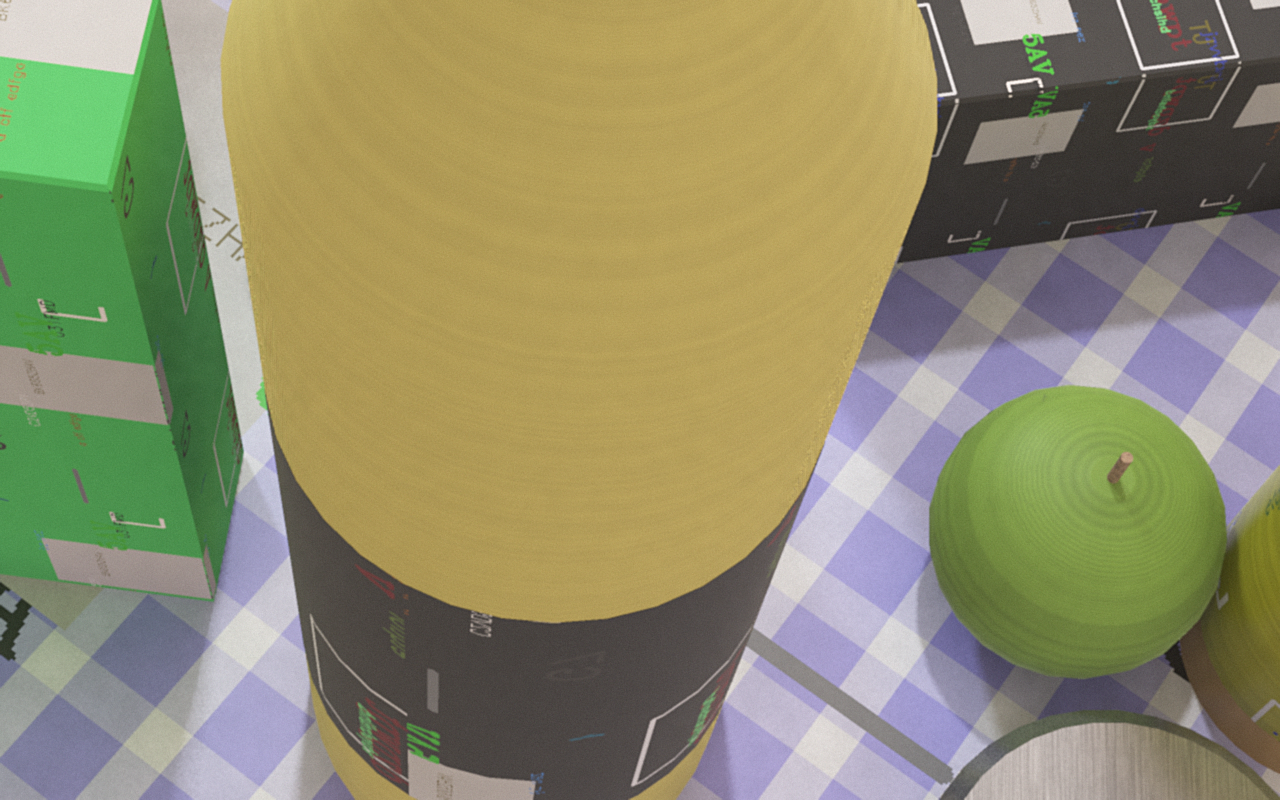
- Tell me the distance from the viewpoint to point (652, 694). [inches] Leave out the unit.
= 14.6
- How far does the camera sit from point (779, 676) in inches? Leave out the unit.
= 19.2
- Guess how far point (541, 286) is from the lens. [inches] Leave out the unit.
= 9.7
- What is the distance between the camera and point (938, 731) in inches? Leave out the unit.
= 19.1
- farther from camera: point (705, 654) or point (153, 612)?
= point (153, 612)
- What's the depth to point (1275, 620) in inches? Leave out the unit.
= 17.6
